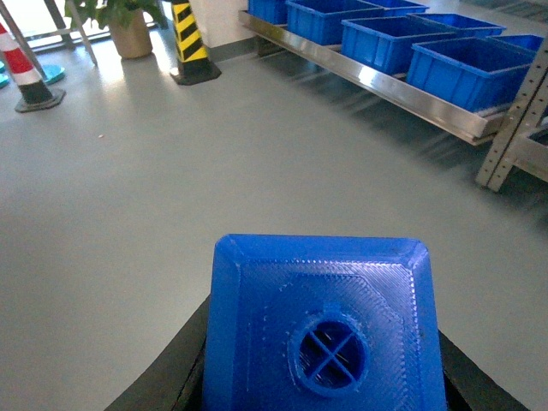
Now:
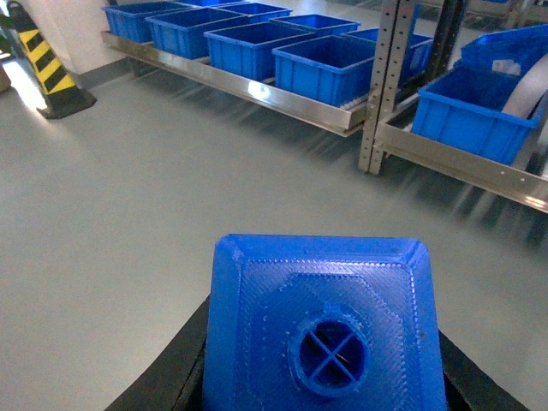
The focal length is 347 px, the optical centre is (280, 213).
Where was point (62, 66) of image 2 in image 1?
[200, 38]
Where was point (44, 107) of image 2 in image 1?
[177, 73]
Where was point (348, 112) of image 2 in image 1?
[484, 120]
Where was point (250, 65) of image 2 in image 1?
[383, 57]
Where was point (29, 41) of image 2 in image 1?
[179, 13]
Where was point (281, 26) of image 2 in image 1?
[418, 22]
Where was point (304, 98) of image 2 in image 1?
[436, 98]
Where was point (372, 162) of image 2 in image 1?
[493, 177]
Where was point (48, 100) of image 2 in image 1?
[181, 67]
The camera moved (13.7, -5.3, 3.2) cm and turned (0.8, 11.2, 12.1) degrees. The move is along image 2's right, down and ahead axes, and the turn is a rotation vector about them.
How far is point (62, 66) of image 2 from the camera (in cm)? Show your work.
Match in image 1: (200, 38)
Lens distortion: small
Without the rotation = (200, 38) rotated by (-0.8, -11.2, -12.1) degrees = (87, 60)
Shift in x = 87 - 62 = 25 px
Pixels from centre = 87 - 280 = -193 px
Depth = (focal length · move right - pixels from centre · move ahead) / shift = (347 · 13.7 - (-193) · 3.2) / 25 = (4753.9 - (-617.6)) / 25 = 5371.5 / 25 = 214.9 cm
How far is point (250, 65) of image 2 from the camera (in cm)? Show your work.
Match in image 1: (383, 57)
Lens distortion: small
Without the rotation = (383, 57) rotated by (-0.8, -11.2, -12.1) degrees = (280, 57)
Shift in x = 280 - 250 = 30 px
Pixels from centre = 280 - 280 = 0 px
Depth = (focal length · move right - pixels from centre · move ahead) / shift = (347 · 13.7 - 0 · 3.2) / 30 = (4753.9 - 0) / 30 = 4753.9 / 30 = 158.5 cm
